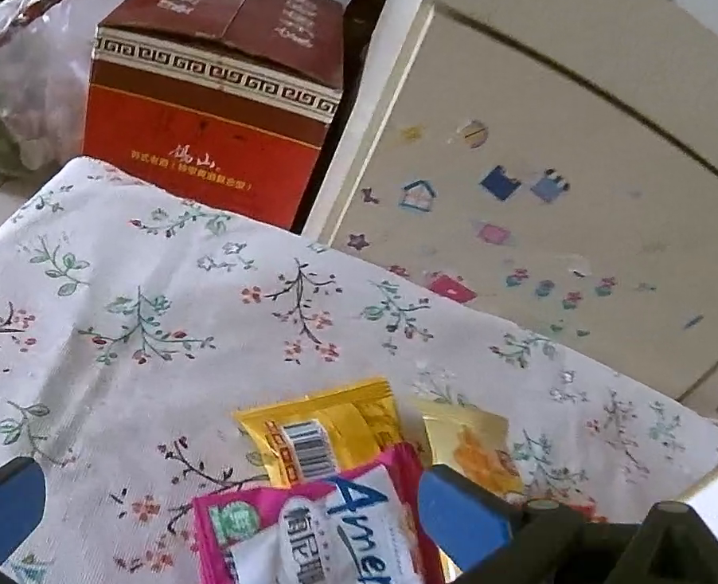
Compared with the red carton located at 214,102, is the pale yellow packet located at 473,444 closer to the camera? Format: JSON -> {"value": true}
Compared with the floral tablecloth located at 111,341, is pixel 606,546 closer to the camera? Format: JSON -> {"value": true}
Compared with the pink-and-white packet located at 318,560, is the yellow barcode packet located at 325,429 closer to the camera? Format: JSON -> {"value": false}
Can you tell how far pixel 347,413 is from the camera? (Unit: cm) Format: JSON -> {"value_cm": 23.1}
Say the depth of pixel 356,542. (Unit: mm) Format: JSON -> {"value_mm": 184}
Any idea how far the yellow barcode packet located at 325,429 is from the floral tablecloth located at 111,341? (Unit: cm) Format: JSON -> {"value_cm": 9.5}
